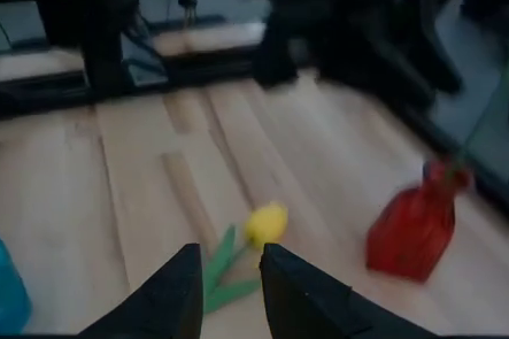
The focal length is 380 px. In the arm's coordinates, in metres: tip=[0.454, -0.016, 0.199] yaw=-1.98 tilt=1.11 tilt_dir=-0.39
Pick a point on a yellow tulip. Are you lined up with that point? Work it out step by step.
Yellow tulip: at (265, 225)
Going straight down, the gripper lands: below the picture
Gap right in the picture ≈ 0.044 m
Gap up in the picture ≈ 0.158 m
Picture right, in the arm's axes = (cos(yaw), sin(yaw)) = (cos(-1.98), sin(-1.98)) = (-0.398, -0.917)
Picture up, in the arm's axes = (-sin(yaw), cos(yaw)) = (0.917, -0.398)
Move = gap right × picture right + gap up × picture up = 0.044 × (-0.398, -0.917) + 0.158 × (0.917, -0.398) = (0.127, -0.103) m
Goal = tip + move = (0.454, -0.016) + (0.127, -0.103) = (0.581, -0.119) m
Distance to move = √(0.127² + (-0.103)²) = 0.164 m
Lined up (within 0.02 m)? 0.164 ≥ 0.02, so no
